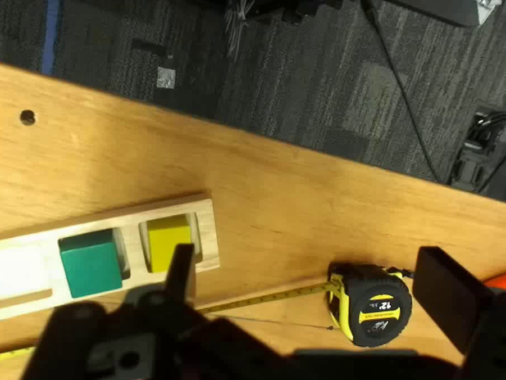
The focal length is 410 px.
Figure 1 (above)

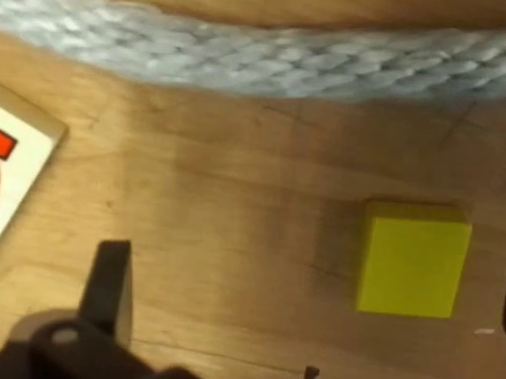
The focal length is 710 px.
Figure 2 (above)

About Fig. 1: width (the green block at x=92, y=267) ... 34 millimeters
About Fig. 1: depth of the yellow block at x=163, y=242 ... 269 millimeters
